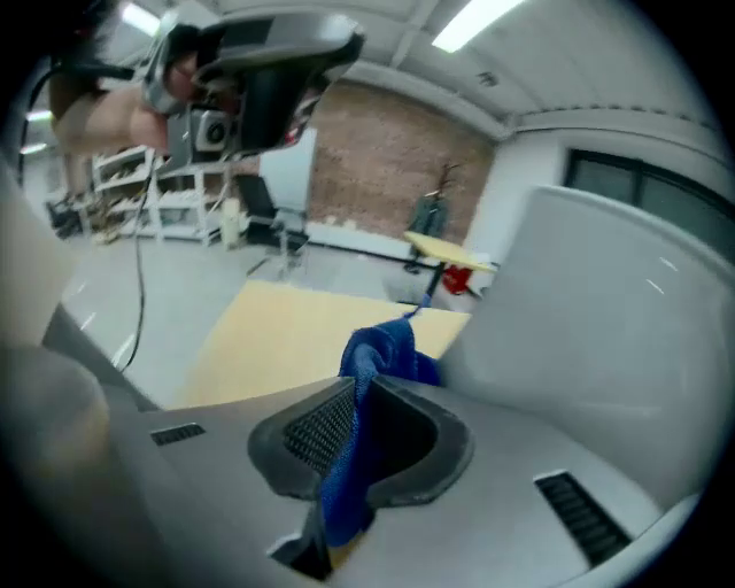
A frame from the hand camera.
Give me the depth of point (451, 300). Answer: 2.22 metres
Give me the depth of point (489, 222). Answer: 2.22 metres
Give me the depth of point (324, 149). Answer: 1.92 metres
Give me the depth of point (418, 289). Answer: 2.22 metres
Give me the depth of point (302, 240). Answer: 1.55 metres
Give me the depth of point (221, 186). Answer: 2.00 metres
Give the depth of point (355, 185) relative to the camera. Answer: 2.23 metres
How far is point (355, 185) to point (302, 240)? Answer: 1.30 metres
